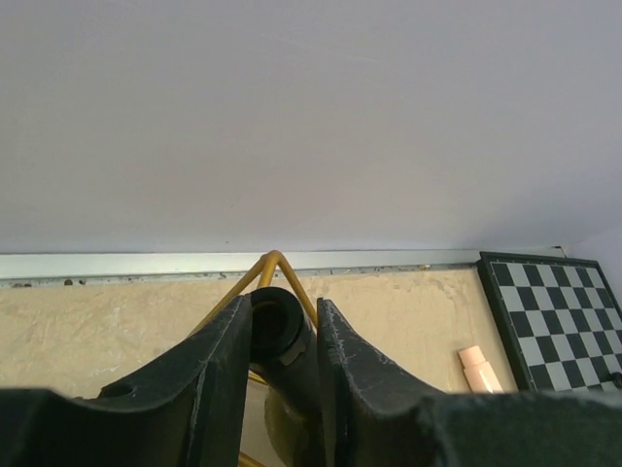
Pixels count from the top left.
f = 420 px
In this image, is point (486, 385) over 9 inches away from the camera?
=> Yes
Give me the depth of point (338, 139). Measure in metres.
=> About 0.315 metres
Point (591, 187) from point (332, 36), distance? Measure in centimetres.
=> About 45.1 centimetres
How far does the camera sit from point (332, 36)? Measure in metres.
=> About 0.229 metres
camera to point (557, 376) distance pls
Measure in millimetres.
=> About 544 millimetres
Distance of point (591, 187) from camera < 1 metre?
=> Yes
